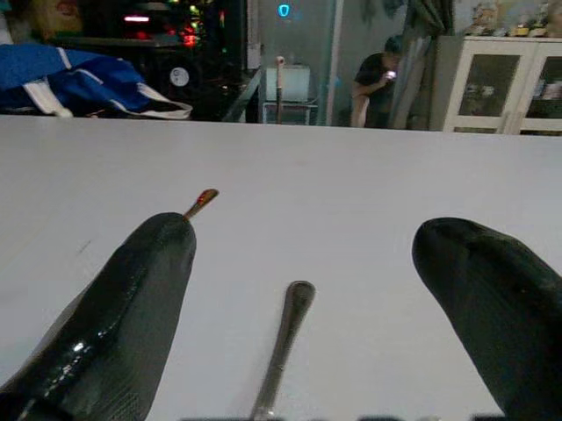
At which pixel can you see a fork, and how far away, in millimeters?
(283,346), 218 millimeters

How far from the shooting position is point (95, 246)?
1.009ft

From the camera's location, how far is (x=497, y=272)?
2.88 inches

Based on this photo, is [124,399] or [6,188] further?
[6,188]

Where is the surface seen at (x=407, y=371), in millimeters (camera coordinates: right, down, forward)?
(73, 95, 205)

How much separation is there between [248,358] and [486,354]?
0.16m

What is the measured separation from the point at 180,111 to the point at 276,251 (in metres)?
0.58

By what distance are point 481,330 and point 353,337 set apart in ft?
0.52

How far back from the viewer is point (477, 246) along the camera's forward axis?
3.15 inches

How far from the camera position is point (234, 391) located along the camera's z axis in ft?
0.63

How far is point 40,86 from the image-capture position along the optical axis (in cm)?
78.1

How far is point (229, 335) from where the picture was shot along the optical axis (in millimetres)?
226

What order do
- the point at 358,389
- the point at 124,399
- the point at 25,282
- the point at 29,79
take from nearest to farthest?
the point at 124,399 → the point at 358,389 → the point at 25,282 → the point at 29,79

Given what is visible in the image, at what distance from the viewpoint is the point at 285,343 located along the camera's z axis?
22.0 cm

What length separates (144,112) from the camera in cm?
80.2

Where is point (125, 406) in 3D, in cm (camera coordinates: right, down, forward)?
(-2.8, 3.6, 6.3)

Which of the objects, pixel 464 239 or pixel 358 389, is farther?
pixel 358 389
